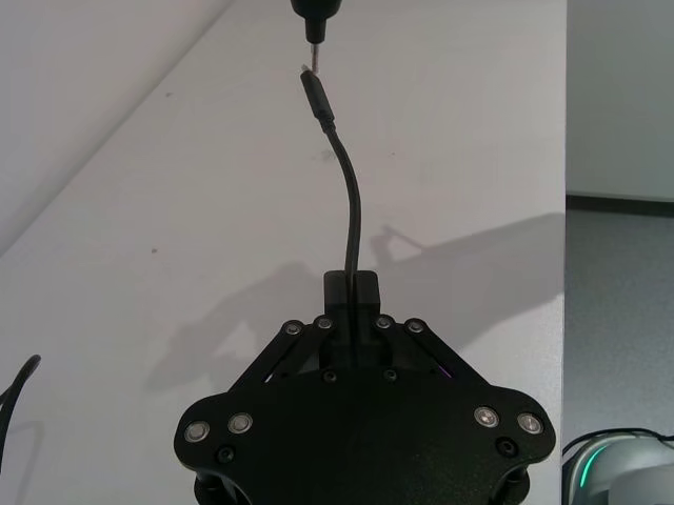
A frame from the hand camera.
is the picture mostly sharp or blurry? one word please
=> sharp
Give the depth of the spot at x=317, y=94 relative to the camera. (in centimeters)
=> Its depth is about 19.1 cm.
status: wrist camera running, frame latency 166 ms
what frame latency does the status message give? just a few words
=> 166 ms
how far away is the spot at pixel x=298, y=246 from the camera in this shot
(in centimeters)
=> That's 35.5 cm.
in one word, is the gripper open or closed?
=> closed
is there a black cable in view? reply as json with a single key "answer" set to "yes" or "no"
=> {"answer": "yes"}
Measure the spot at pixel x=206, y=487 to the spot at x=317, y=94, straight line. (in centimeters)
=> Roughly 16.0 cm in a straight line.
